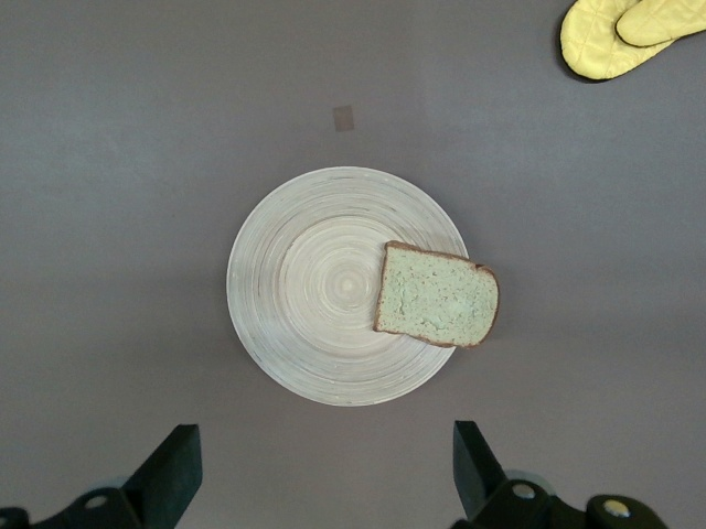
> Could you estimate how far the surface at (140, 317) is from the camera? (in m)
~0.581 metres.
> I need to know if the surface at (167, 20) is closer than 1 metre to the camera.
Yes.
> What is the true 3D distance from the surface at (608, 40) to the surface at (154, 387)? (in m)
~0.728 metres.
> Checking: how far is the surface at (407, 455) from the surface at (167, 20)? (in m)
~0.648 metres.
